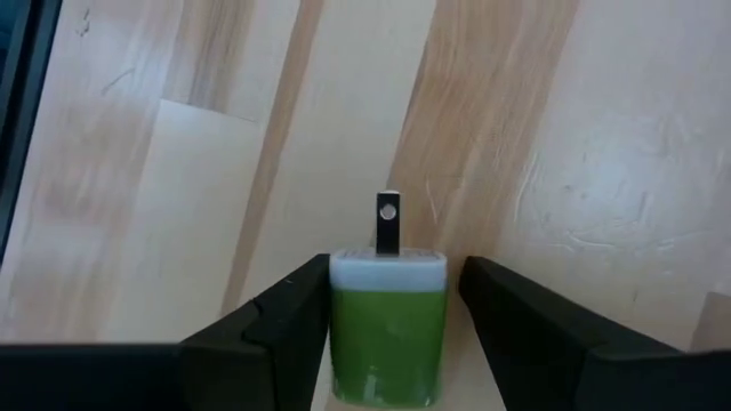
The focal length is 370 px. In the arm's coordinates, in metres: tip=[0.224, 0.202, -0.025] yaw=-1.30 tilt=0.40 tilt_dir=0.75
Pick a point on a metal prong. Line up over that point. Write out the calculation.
Metal prong: pixel (388, 234)
Spot straight below the gripper: (400, 269)
Offset right in the picture ≈ 0.000 m
Offset up in the picture ≈ 0.011 m
Picture right, in the arm's axes = (cos(yaw), sin(yaw)) = (cos(-1.30), sin(-1.30)) = (0.267, -0.964)
Picture up, in the arm's axes = (-sin(yaw), cos(yaw)) = (0.964, 0.267)
Move = offset right × picture right + offset up × picture up = 0.000 × (0.267, -0.964) + 0.011 × (0.964, 0.267) = (0.011, 0.003) m
Target = tip + move = (0.224, 0.202) + (0.011, 0.003) = (0.235, 0.205) m
Length of the move = √(0.011² + 0.003²) = 0.011 m
Lined up before the move (within 0.02 m)? 0.011 < 0.02, so yes
